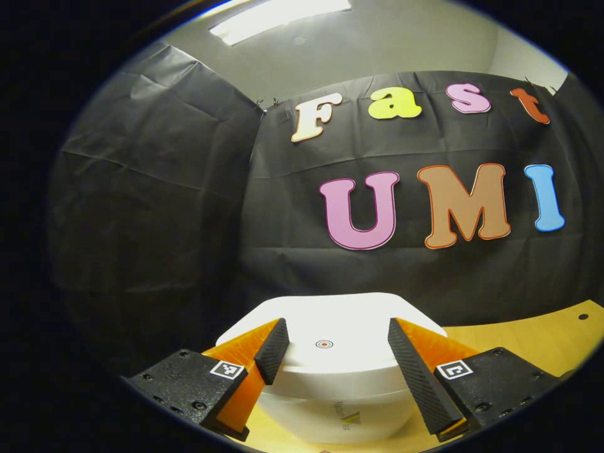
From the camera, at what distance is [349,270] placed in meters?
0.732

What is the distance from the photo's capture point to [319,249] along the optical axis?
0.807 m

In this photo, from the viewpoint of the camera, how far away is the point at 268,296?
88.2 cm

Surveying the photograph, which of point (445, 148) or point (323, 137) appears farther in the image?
point (323, 137)

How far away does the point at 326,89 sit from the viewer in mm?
896

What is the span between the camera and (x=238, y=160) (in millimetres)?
921

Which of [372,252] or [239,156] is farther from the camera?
[239,156]

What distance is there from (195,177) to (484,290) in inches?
46.45

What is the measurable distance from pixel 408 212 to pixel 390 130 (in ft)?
1.289

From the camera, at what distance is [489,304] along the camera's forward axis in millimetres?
424

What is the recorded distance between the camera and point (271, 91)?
5.465 feet

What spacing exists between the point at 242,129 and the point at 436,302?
1.279 metres

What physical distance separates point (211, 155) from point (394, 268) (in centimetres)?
89.9

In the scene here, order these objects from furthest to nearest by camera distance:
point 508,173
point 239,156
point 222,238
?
point 239,156 > point 222,238 > point 508,173

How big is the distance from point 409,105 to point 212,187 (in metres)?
0.928

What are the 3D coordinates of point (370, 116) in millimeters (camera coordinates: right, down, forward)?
(273, -550, 709)

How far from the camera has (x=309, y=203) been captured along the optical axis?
836 millimetres

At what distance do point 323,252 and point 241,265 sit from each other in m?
0.407

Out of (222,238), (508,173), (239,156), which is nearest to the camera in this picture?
(508,173)

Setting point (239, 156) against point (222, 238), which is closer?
point (222, 238)

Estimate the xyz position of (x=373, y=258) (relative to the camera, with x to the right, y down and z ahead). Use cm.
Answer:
(25.7, 13.3, 68.0)

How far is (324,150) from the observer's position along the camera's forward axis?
806 millimetres

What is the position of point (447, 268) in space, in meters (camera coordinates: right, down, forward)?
(0.489, 0.166, 0.532)
